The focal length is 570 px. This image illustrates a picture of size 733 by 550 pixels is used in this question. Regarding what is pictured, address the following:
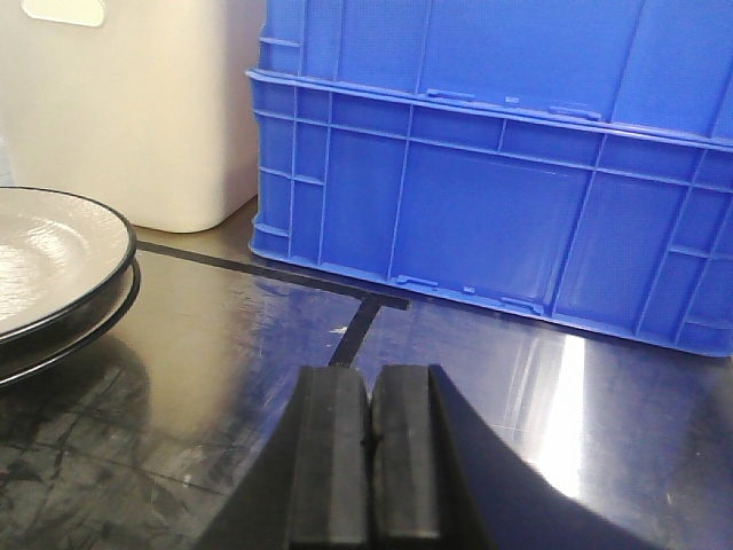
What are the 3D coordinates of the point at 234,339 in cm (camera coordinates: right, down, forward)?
(-9.5, 6.2, 41.6)

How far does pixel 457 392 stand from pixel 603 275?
38.2cm

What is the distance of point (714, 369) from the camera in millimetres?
437

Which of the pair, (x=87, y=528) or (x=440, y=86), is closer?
(x=87, y=528)

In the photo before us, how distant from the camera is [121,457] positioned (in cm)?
31.0

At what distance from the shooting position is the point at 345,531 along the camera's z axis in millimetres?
73

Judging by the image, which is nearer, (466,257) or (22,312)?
(22,312)

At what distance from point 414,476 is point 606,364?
38.6 centimetres

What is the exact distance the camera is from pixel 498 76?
0.410 m

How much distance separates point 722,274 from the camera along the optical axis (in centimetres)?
42.1

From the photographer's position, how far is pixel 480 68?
1.350 feet

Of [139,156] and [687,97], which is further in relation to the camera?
[139,156]

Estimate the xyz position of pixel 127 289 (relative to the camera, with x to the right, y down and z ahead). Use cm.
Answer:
(-14.6, 2.1, 35.1)

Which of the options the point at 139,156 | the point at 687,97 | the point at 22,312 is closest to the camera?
the point at 22,312

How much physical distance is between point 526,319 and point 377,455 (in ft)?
1.344

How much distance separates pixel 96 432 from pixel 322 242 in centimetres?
24.0

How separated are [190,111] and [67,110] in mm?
116

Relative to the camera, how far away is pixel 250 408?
353 mm

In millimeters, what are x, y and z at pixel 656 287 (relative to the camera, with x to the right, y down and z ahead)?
(226, 24, 437)

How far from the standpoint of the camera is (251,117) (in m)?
0.571

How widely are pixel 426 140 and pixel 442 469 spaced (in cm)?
37.3

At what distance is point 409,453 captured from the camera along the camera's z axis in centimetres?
9.2

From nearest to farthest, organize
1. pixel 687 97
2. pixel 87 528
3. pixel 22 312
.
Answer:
pixel 87 528
pixel 22 312
pixel 687 97
